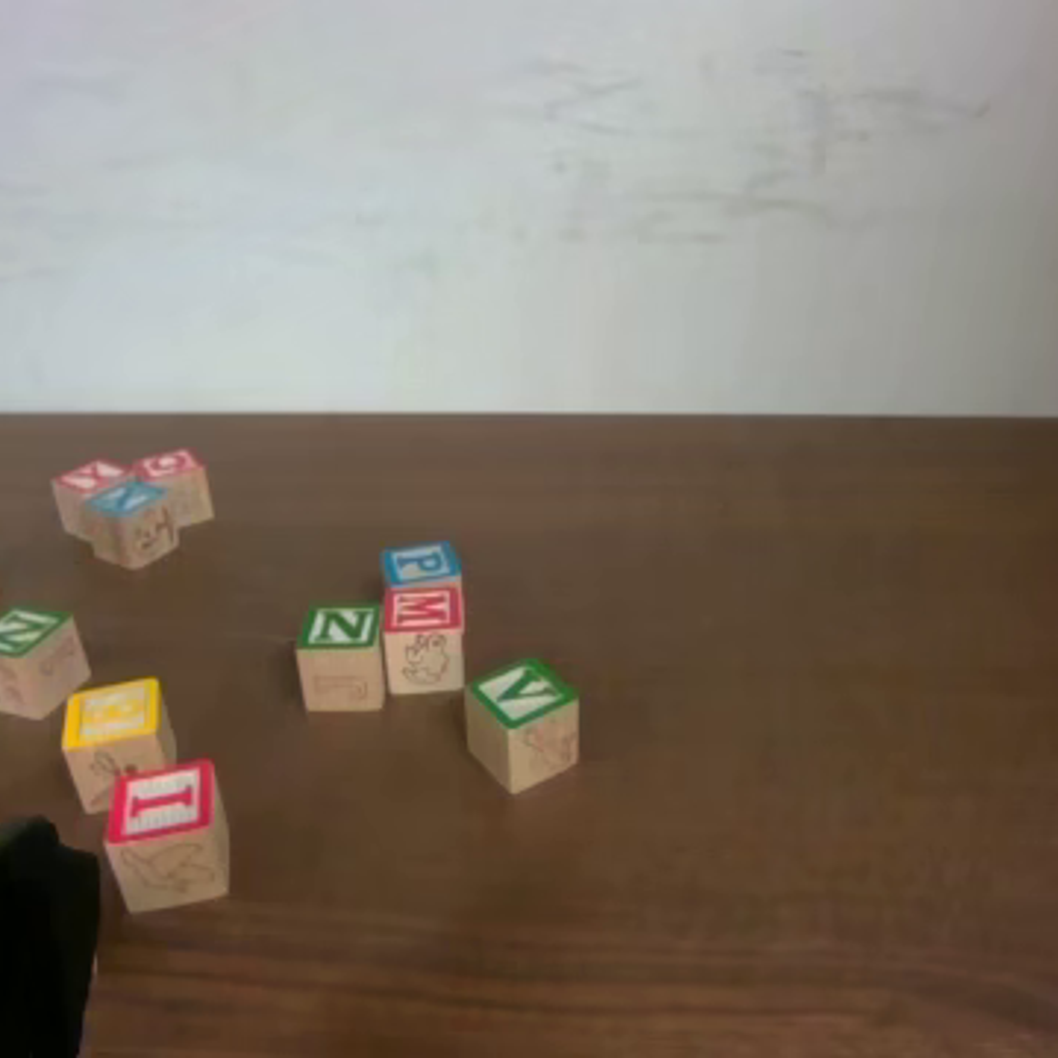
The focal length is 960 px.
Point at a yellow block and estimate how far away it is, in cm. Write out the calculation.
Location: (110, 709)
Opposite edges: (64, 723), (159, 704)
Span in pixels = √((159 - 64)² + (723 - 704)²) = 97 px
Real span ≈ 3.2 cm
Depth = focal length · real span / span in pixels = 960 · 3.2 / 97 = 31.7 cm
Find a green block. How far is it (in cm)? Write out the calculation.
Location: (345, 621)
Opposite edges: (304, 625), (380, 625)
Span in pixels = 380 - 304 = 76 px
Real span ≈ 3.0 cm
Depth = focal length · real span / span in pixels = 960 · 3.0 / 76 = 37.9 cm
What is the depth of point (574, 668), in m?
0.399
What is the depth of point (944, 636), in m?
0.417
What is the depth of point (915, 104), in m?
0.542
